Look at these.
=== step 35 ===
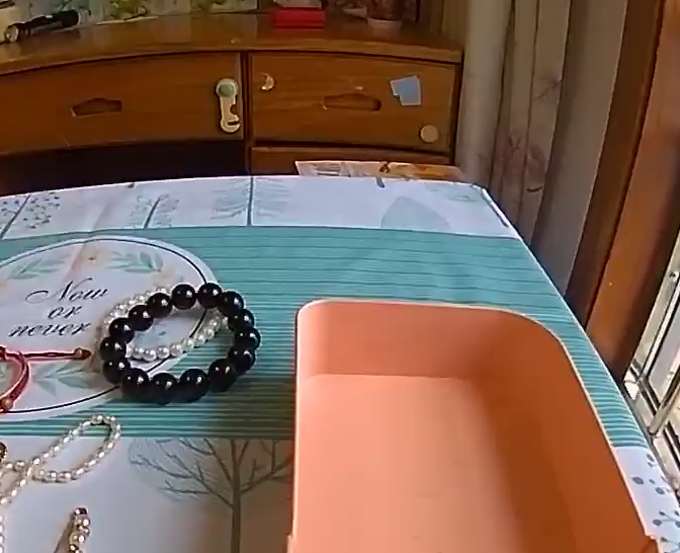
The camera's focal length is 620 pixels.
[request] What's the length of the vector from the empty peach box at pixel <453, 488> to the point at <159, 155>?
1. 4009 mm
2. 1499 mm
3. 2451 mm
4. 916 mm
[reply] 4
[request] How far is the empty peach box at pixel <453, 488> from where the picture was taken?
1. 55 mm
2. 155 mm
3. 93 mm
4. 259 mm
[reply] 4
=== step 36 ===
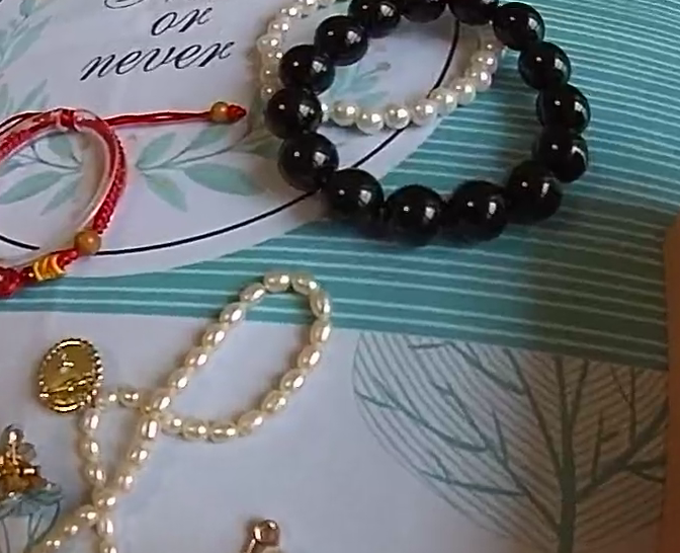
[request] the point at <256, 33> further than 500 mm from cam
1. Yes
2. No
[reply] 2
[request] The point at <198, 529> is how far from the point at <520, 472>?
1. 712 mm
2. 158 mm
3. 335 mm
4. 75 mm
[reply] 4
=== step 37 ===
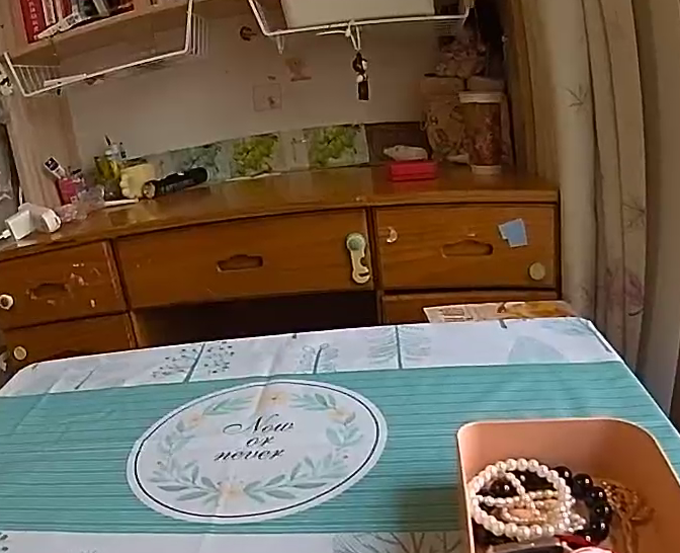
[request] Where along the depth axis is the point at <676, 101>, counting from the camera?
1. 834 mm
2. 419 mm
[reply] 1
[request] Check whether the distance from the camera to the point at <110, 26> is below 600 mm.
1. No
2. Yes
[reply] 1
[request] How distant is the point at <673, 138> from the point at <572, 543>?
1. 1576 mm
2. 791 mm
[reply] 2
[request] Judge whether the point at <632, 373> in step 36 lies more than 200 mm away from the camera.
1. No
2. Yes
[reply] 1
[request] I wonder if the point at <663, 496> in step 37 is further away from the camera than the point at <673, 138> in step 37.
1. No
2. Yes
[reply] 1
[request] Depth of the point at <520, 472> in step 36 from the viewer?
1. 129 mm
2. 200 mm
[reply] 1
